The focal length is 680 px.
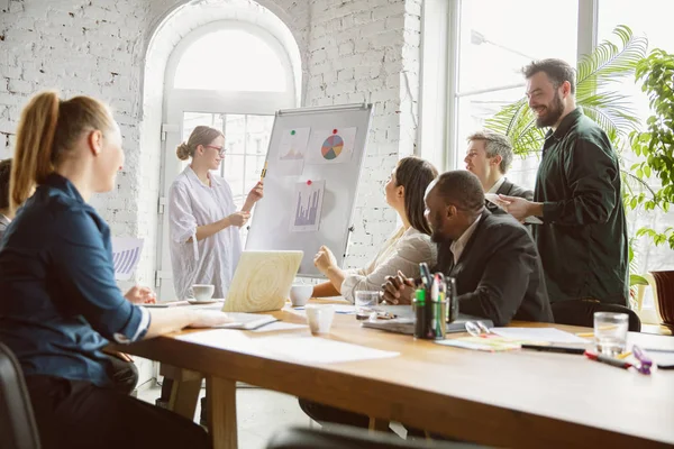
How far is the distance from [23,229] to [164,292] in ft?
11.2

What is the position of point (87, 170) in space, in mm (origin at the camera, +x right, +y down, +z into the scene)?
(-602, -131, 1635)

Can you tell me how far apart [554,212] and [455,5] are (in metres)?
2.17

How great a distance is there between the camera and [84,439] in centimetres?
139

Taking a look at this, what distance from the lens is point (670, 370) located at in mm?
1331

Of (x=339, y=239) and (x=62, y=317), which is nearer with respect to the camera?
(x=62, y=317)

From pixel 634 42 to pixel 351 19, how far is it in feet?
5.94

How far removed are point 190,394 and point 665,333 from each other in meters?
1.96

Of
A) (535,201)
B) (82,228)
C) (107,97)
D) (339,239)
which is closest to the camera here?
(82,228)

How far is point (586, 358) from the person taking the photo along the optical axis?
144 centimetres

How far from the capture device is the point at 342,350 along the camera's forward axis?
1.47 metres

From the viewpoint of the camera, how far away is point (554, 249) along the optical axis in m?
2.87

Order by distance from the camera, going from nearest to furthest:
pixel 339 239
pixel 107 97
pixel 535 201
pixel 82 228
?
pixel 82 228 → pixel 535 201 → pixel 339 239 → pixel 107 97

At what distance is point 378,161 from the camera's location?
14.0ft

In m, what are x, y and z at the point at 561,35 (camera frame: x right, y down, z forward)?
(1.26, -1.06, 3.80)

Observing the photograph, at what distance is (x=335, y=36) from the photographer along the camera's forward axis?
4.50 m

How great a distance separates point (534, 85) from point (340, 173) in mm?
1218

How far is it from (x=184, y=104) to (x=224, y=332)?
3424 millimetres

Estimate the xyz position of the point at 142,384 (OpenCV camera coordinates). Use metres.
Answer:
(-1.30, 1.07, 4.52)

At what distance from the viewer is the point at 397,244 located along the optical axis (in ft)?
9.36

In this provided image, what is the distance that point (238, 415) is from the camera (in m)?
3.87

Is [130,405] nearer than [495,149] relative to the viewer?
Yes

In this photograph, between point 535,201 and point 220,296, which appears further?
point 220,296
